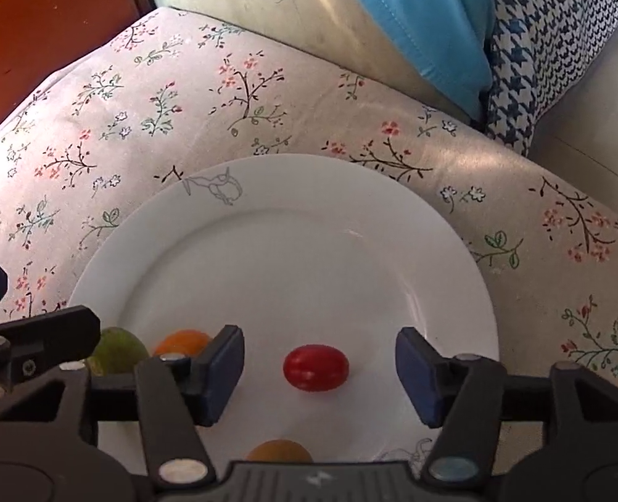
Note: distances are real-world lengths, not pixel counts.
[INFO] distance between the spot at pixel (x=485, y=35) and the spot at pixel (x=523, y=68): 6.2cm
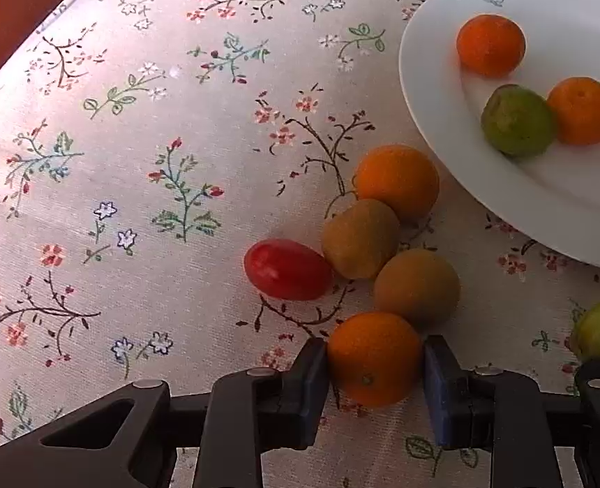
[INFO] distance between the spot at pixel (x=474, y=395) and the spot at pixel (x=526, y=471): 4.4cm
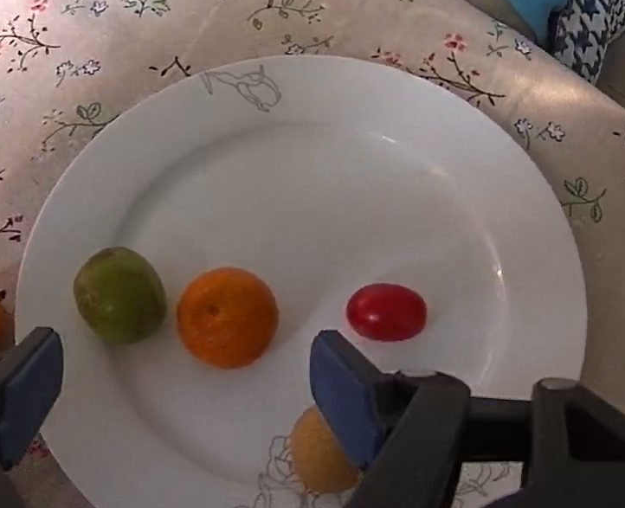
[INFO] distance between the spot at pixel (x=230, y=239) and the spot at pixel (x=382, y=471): 17.1cm
